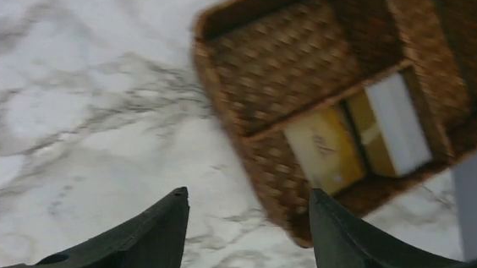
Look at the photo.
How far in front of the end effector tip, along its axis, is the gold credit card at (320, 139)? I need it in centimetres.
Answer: Approx. 13.9 centimetres.
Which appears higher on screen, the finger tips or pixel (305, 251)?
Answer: The finger tips.
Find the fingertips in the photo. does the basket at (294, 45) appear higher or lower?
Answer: Higher.
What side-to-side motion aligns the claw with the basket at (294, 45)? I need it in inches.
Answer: 1.5 inches to the right.
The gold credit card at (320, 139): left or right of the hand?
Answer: Right.
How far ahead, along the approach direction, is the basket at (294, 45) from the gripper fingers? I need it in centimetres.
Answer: Approx. 20.5 centimetres.
